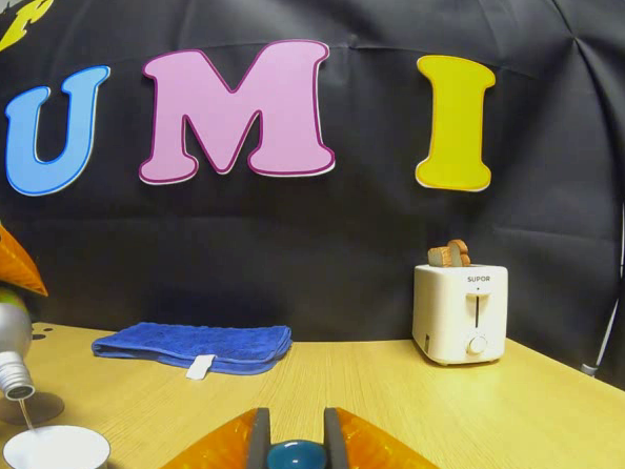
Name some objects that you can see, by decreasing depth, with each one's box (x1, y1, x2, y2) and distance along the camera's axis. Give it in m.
- blue letter U: [5, 65, 109, 197], 0.573 m
- blue towel: [93, 323, 290, 374], 0.552 m
- pink letter M: [140, 40, 335, 185], 0.546 m
- white toaster: [412, 264, 508, 365], 0.445 m

